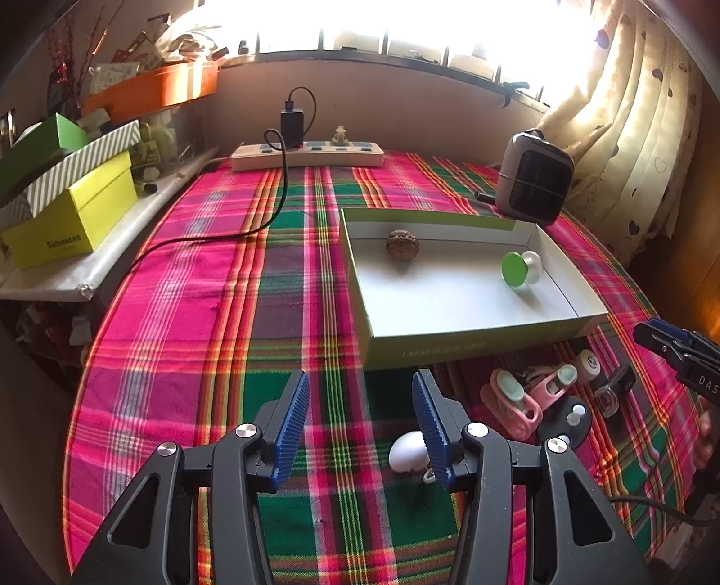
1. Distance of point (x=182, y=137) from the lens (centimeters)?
Looks like 38 cm.
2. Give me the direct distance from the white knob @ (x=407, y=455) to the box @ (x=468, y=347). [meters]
It comes to 0.08 m.
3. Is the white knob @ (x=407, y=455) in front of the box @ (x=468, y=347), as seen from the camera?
yes
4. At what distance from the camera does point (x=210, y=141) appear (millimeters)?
Approximately 487 mm.
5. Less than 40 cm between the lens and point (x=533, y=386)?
yes
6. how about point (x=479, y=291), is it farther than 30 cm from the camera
no
